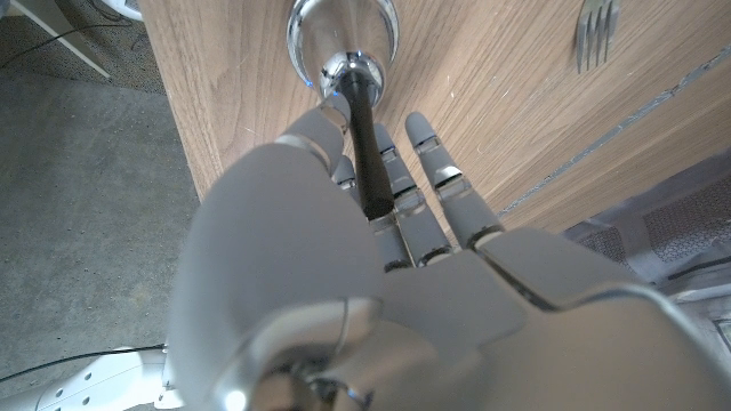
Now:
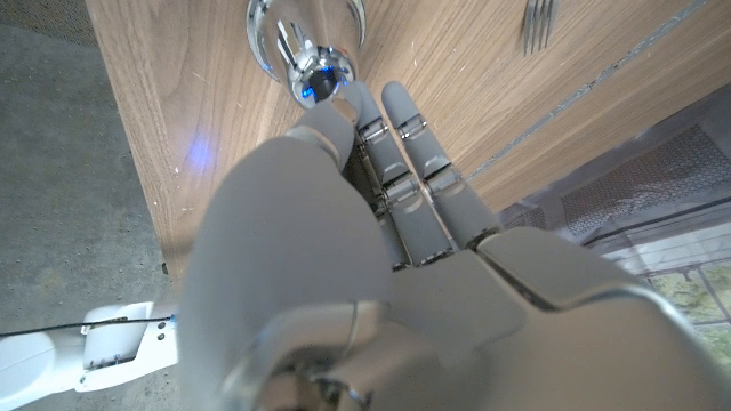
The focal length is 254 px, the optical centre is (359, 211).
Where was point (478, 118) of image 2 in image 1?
[527, 139]
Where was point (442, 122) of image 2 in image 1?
[486, 147]
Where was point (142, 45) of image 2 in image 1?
[206, 111]
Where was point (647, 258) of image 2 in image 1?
out of view
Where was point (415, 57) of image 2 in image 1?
[451, 89]
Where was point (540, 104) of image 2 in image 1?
[605, 118]
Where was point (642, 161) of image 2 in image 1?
out of view
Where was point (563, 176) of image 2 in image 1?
[644, 190]
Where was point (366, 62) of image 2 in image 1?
[400, 101]
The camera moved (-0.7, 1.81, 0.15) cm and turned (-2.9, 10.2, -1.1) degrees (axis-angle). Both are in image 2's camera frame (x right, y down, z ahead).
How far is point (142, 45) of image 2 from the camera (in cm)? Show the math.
Match in image 1: (206, 111)
Lens distortion: small, but non-square pixels can throw off triangulation
Depth ≈ 17.3 cm
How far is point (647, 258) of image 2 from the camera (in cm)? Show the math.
Match in image 1: out of view, so can't triangulate
Depth ≈ 40.5 cm
